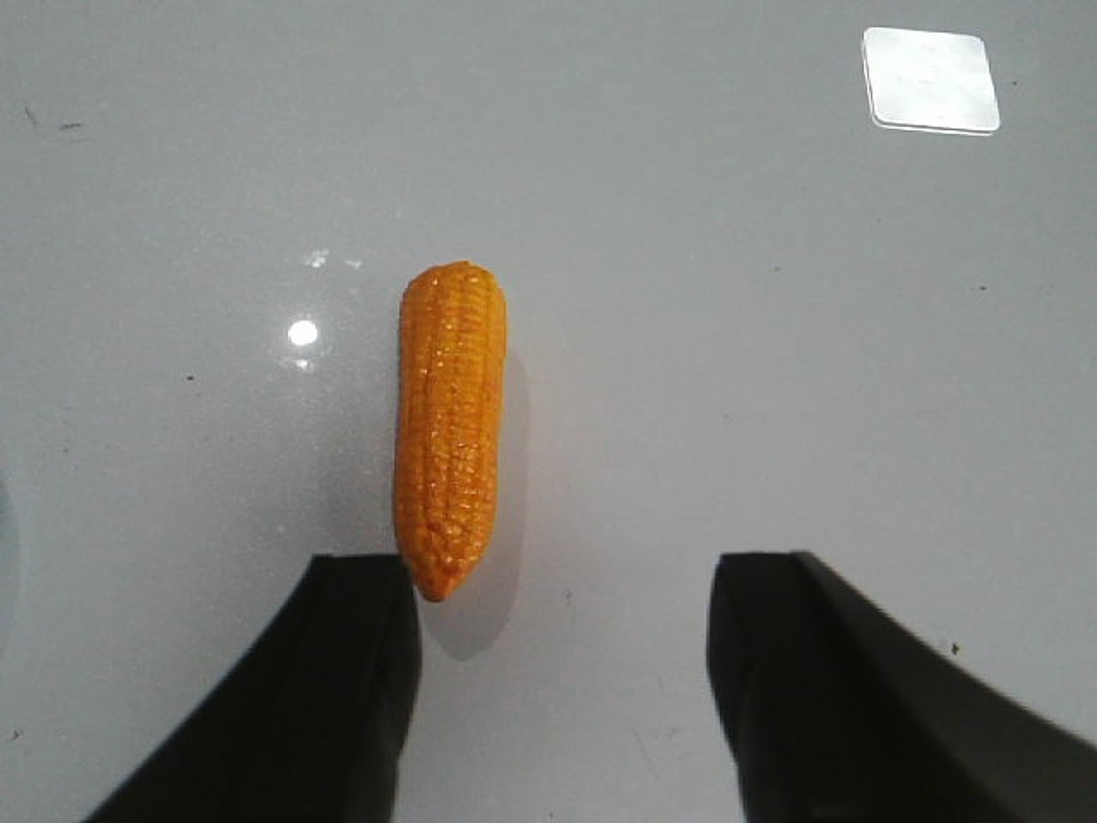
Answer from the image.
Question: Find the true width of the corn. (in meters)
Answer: ~0.038 meters

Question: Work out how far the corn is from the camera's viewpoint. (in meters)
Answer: ~0.336 meters

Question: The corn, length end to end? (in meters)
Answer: ~0.134 meters

